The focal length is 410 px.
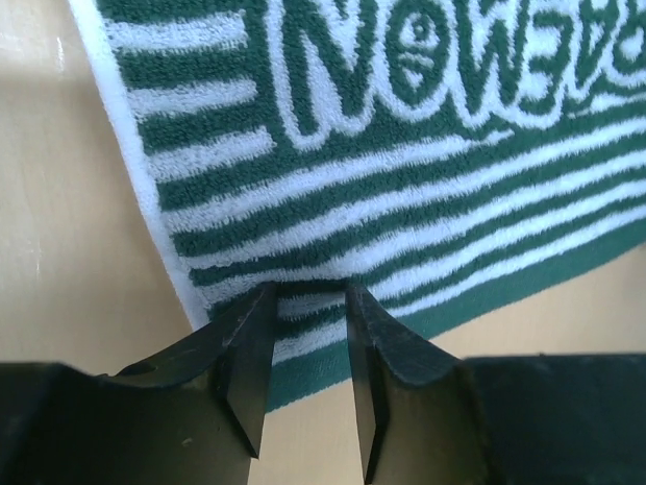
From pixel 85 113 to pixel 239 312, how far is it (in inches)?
2.82

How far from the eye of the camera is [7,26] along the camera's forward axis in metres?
0.103

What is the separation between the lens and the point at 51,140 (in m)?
0.112

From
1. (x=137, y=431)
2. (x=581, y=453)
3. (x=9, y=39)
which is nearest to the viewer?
(x=581, y=453)

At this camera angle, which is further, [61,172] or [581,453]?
[61,172]

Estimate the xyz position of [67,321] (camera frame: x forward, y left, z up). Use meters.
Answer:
(0.126, 0.081, -0.025)

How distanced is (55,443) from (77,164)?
10.2 cm

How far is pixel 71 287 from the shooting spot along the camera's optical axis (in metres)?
0.124

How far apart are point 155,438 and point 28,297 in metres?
0.095

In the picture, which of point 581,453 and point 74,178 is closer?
point 581,453

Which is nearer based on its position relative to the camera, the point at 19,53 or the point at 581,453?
the point at 581,453

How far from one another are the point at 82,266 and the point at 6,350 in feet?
0.111

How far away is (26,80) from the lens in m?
0.107

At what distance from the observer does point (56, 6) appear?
106 millimetres

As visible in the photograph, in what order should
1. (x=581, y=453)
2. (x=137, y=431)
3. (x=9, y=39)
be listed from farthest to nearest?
(x=9, y=39) → (x=137, y=431) → (x=581, y=453)

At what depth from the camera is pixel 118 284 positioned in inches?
5.12

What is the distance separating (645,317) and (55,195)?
0.351 m

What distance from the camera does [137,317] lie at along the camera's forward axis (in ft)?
0.445

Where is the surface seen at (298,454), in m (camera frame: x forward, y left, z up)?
(0.187, 0.012, -0.099)

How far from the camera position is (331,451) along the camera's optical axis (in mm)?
195

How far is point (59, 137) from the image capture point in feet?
0.369

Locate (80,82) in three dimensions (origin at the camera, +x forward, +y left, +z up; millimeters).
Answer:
(112, 68, 45)
